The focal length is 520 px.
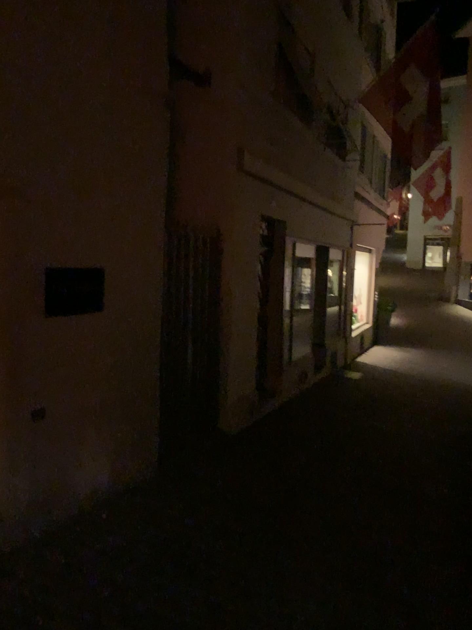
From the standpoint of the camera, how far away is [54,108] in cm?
307

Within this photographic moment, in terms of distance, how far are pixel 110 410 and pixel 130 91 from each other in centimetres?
230

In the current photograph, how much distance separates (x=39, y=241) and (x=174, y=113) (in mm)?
1739

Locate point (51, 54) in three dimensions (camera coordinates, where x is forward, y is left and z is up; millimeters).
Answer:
(3008, 1057, 1462)

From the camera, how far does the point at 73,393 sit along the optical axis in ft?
11.4

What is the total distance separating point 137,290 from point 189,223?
1.01 metres

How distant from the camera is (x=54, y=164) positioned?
3.12 m

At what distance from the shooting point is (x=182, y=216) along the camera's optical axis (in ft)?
15.1

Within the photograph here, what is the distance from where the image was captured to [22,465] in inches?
123

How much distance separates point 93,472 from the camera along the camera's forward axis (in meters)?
3.71

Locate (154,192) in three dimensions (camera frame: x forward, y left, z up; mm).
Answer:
(4043, 621, 899)

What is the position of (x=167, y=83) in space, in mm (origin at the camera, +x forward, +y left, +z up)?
(4020, 523, 1727)

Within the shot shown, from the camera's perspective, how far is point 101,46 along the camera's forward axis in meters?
3.38

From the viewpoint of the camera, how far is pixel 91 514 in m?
3.46

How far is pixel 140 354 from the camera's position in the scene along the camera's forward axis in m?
4.09
